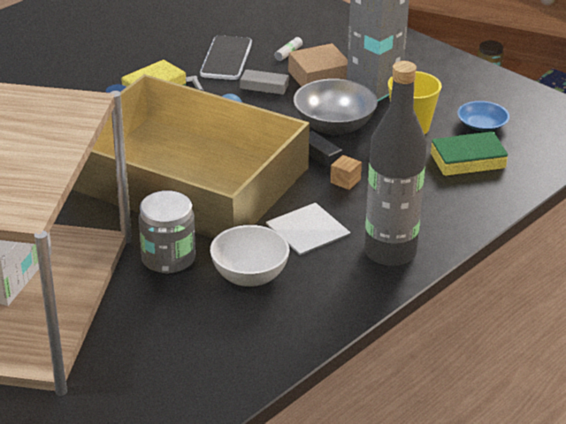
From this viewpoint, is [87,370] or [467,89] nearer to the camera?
[87,370]

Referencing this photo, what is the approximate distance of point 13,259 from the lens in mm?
1656

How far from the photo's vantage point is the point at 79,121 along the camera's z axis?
1.611 meters

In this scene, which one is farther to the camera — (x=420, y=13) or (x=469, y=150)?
(x=420, y=13)

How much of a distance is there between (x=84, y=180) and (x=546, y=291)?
137.1 cm

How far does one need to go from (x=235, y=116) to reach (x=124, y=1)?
0.572 metres

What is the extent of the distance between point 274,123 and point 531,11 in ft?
5.441

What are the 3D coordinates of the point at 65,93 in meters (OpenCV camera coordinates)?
(-0.290, -0.159, 1.668)

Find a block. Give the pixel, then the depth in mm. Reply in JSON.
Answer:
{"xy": [323, 149], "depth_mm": 1968}

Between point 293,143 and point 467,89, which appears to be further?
point 467,89

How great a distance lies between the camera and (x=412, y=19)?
3.799 meters

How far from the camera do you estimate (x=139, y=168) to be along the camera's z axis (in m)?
1.818

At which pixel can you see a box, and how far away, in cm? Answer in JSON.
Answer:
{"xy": [317, 64], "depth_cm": 215.8}

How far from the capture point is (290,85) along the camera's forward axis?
2.179 meters

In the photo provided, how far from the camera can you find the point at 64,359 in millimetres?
1586

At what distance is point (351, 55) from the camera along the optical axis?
2.128m

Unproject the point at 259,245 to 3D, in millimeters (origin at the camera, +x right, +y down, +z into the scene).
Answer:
(-33, 47, 1775)

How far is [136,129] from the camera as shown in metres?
2.052

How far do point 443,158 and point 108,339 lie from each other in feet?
2.043
